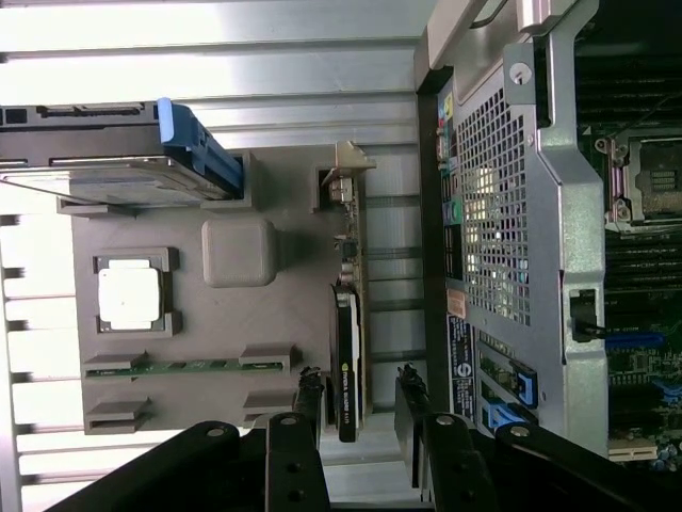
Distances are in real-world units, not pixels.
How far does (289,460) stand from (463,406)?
25.4 cm

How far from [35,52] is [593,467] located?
411mm

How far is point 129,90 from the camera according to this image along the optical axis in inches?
12.29

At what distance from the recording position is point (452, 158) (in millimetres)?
275

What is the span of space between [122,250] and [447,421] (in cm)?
27.3

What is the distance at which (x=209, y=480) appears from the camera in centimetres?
9.1

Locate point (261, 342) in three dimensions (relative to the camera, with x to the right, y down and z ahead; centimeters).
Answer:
(-5.9, 6.1, 31.4)

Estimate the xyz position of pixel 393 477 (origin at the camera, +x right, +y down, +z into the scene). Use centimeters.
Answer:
(4.2, 16.9, 32.6)

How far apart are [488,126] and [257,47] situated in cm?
19.1

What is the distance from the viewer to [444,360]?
308mm

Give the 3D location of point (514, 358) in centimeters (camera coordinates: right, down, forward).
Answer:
(8.3, 4.7, 19.8)

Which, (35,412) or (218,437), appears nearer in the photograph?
(218,437)

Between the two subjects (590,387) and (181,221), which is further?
(181,221)

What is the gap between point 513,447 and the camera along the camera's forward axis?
0.095 metres

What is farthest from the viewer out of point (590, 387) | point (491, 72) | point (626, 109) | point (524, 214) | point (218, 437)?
point (626, 109)

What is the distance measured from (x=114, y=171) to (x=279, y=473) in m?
0.145

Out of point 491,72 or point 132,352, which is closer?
point 491,72

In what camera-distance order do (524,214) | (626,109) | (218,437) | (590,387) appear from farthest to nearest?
(626,109), (524,214), (590,387), (218,437)

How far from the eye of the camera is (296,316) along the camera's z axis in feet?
1.032

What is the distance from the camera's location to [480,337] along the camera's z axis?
0.986 feet

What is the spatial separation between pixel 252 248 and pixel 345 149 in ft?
0.206

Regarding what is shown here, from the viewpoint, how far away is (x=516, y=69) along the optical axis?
16.6cm

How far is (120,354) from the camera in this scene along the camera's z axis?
12.05 inches
